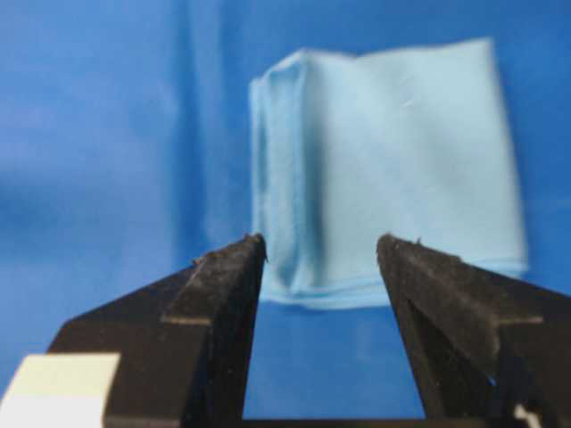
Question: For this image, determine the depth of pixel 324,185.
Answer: ~13.1 in

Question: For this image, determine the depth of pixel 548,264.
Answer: ~12.5 in

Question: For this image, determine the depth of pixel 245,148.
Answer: ~14.1 in

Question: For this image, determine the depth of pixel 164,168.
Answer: ~14.2 in

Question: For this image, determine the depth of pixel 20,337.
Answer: ~13.1 in

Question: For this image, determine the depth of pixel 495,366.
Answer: ~3.4 in

